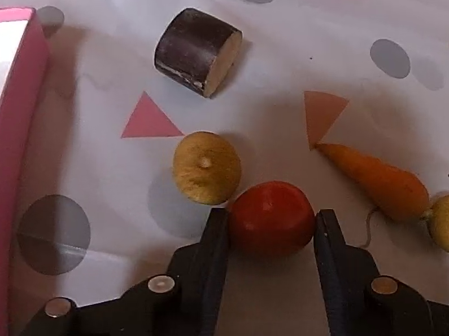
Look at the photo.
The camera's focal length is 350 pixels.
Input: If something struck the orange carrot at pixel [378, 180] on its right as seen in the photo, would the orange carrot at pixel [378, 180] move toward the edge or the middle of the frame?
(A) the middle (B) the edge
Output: A
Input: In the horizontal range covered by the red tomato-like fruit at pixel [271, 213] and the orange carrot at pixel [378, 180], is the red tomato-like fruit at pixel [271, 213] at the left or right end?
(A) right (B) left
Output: B
